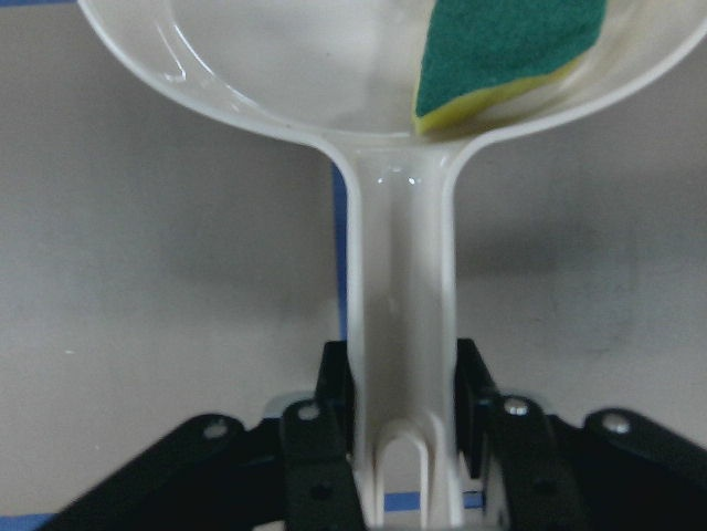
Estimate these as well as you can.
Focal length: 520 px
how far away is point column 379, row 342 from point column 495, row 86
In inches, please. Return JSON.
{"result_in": 4}
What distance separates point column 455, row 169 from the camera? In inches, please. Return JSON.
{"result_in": 6}
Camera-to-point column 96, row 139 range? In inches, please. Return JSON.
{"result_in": 9}
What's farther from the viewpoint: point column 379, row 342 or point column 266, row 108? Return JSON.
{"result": "point column 266, row 108"}
